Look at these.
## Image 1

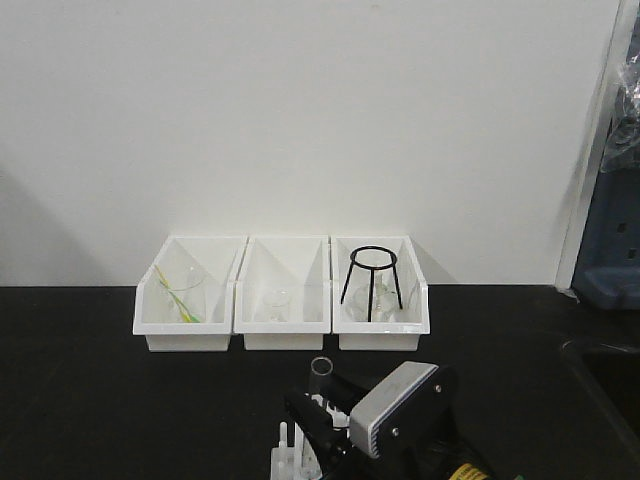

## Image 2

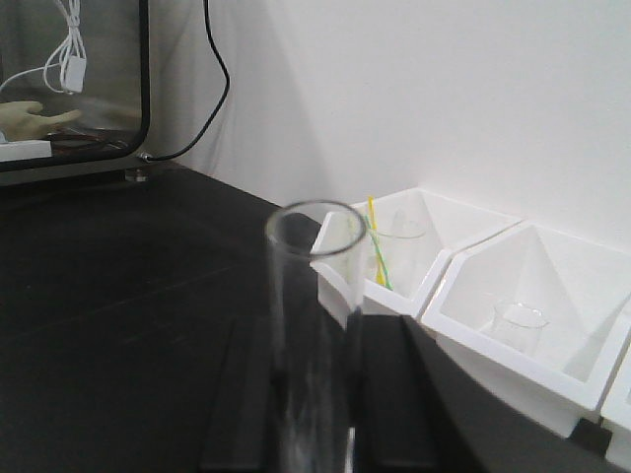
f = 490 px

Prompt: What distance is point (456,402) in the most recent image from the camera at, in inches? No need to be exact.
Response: 3

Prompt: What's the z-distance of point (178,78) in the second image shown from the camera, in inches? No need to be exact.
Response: 42

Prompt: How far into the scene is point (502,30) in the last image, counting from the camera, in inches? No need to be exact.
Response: 24

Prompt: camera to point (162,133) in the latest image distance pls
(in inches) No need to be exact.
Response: 41

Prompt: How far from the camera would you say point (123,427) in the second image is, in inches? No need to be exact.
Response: 16

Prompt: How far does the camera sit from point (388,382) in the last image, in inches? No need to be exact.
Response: 3

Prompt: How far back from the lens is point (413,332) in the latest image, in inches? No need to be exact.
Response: 4

